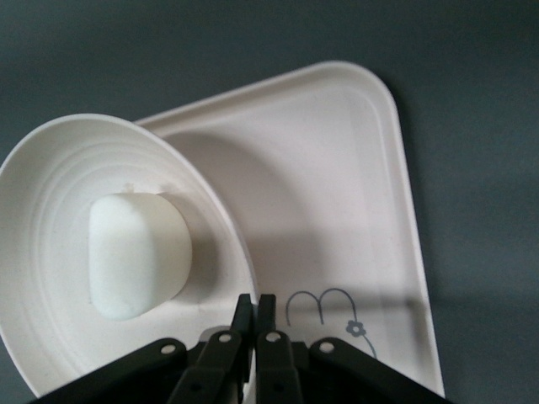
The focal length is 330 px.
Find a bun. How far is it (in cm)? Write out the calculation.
Pixel: (136, 256)
Edge pixels: (139, 193), (139, 315)
Apparent size = 315 − 193 = 122 px
True size ≈ 5.9 cm
Distance from the camera = focal length × true size / apparent size = 330 × 5.9 / 122 = 16.0 cm
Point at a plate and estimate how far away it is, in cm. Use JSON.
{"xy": [50, 279], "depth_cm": 21.5}
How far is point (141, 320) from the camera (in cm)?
20.3
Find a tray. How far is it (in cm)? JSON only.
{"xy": [338, 194], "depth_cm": 17.4}
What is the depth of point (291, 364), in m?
0.102
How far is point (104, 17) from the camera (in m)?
0.226
